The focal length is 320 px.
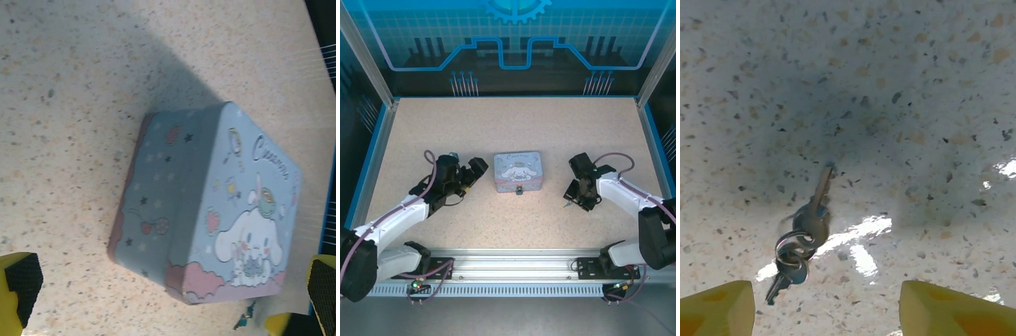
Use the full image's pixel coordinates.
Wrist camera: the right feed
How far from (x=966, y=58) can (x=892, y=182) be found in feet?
0.14

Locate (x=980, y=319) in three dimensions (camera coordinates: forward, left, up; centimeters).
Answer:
(7.3, -3.0, -3.4)

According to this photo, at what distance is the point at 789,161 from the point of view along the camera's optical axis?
0.347 ft

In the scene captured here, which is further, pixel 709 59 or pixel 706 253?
pixel 706 253

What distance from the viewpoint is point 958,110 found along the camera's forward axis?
0.319 feet

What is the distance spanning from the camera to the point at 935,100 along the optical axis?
97 millimetres

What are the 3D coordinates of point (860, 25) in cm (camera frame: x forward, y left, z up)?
(9.1, -0.3, 4.0)

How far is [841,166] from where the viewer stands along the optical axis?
0.345 ft

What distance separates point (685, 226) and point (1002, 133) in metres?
0.12

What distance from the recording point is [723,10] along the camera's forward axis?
0.09m

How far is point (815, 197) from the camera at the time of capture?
0.11 meters

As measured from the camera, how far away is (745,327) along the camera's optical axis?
0.08m

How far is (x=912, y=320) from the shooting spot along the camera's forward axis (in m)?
0.08

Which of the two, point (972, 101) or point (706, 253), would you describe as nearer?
point (972, 101)

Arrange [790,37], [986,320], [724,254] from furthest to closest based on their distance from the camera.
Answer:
1. [724,254]
2. [790,37]
3. [986,320]

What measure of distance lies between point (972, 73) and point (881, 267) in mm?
71
